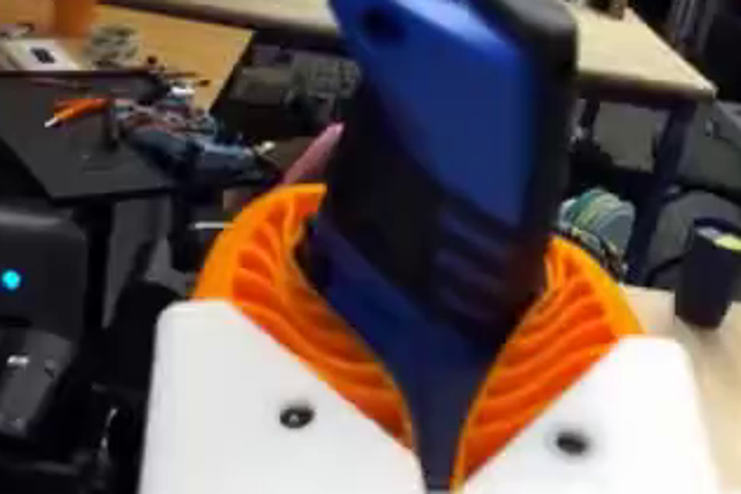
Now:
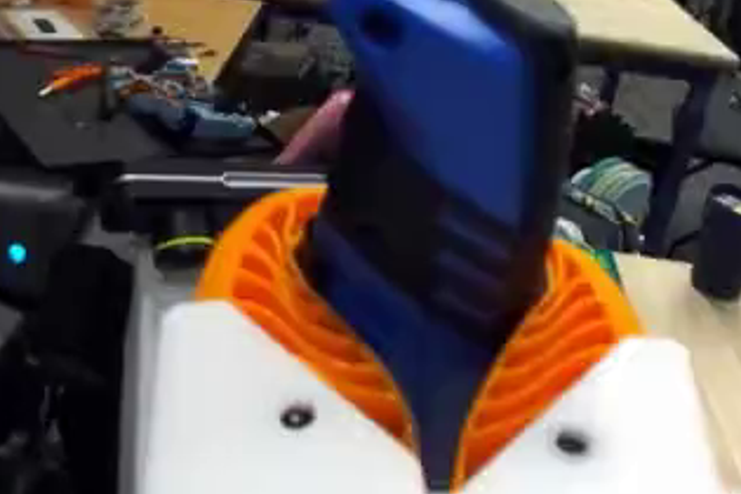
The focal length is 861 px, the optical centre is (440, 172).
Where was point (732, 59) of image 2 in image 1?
[709, 89]
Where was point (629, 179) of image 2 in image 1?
[612, 210]
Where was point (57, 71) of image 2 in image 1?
[60, 102]
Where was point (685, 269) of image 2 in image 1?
[667, 298]
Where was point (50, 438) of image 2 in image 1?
[100, 457]
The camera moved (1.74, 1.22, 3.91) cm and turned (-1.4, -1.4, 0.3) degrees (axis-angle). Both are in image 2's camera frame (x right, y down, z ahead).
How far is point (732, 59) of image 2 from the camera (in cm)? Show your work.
In image 1: (709, 89)
Lens distortion: small
Corrected for the turn = (709, 89) rotated by (1.4, 1.4, -0.3) degrees = (733, 65)
Disparity in y = 65 - 59 = 6 px, too small to triangulate
Estimated depth ~ 191.5 cm
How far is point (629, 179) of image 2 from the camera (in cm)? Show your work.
In image 1: (612, 210)
Lens distortion: small
Corrected for the turn = (612, 210) rotated by (1.4, 1.4, -0.3) degrees = (634, 188)
Disparity in y = 188 - 179 = 9 px, too small to triangulate
Estimated depth ~ 108.3 cm
